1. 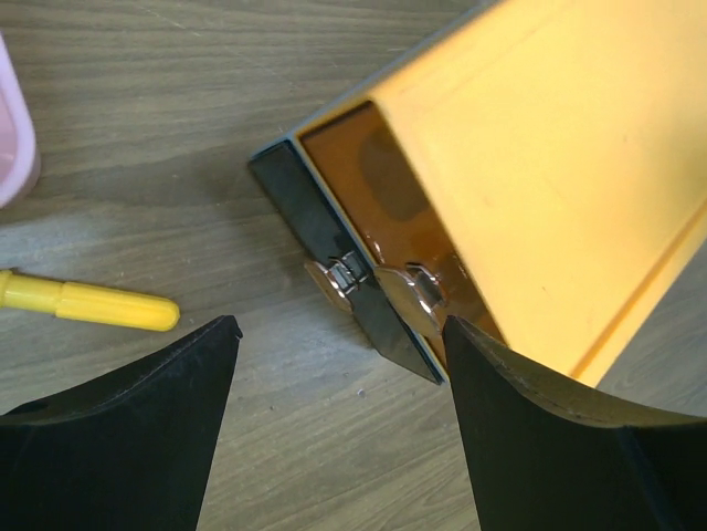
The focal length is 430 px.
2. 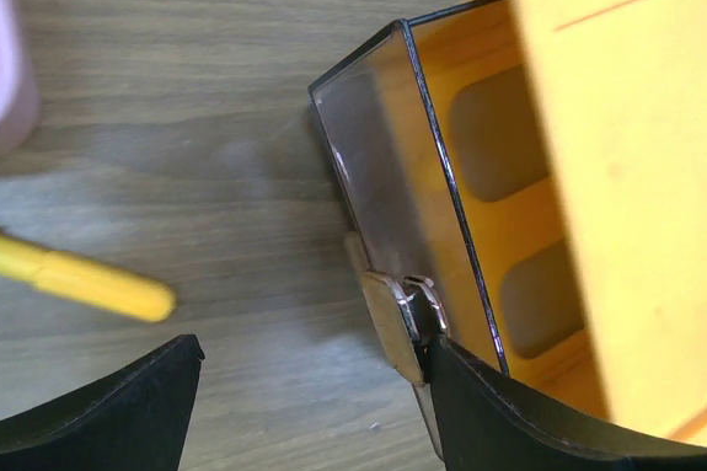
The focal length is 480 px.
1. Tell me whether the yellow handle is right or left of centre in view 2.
Left.
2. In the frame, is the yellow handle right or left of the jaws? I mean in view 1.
Left.
